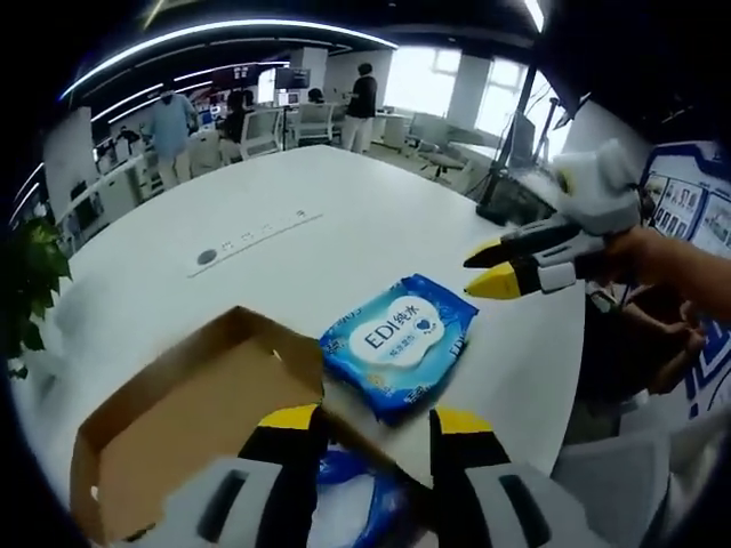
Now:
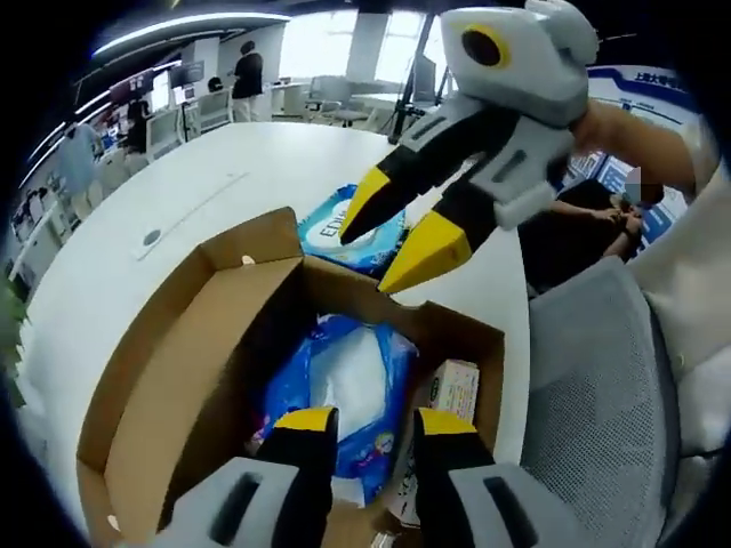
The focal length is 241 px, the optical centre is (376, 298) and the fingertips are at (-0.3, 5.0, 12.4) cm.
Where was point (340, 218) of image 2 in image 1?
[393, 323]
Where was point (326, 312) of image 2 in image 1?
[337, 442]
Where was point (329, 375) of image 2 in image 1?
[321, 497]
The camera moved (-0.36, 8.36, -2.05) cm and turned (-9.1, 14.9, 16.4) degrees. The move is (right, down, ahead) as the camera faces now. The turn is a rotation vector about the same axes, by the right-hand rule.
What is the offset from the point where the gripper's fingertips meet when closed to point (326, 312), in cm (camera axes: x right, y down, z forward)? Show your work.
Match in image 1: (337, 442)
Lens distortion: too large to triangulate
Depth: about 18.6 cm
Right of the camera = (x - centre x) * depth / focal length = (326 - 376) * 18.6 / 241 = -3.9 cm
Down from the camera = (y - centre y) * depth / focal length = (312 - 298) * 18.6 / 241 = 1.1 cm
Offset = (right, down, depth) - fingertips = (-3.9, 1.1, 18.6) - (-0.3, 5.0, 12.4) = (-3.6, -3.9, 6.2) cm
Between the fingers? no
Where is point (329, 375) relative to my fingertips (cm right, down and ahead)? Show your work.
Match in image 1: (321, 497)
Lens distortion: too large to triangulate
Depth: about 15.6 cm
Right of the camera: about -3.2 cm
Down from the camera: about 5.2 cm
Offset = (right, down, depth) - fingertips = (-3.2, 5.2, 15.6) - (-0.3, 5.0, 12.4) = (-2.9, 0.2, 3.2) cm
Between the fingers? no
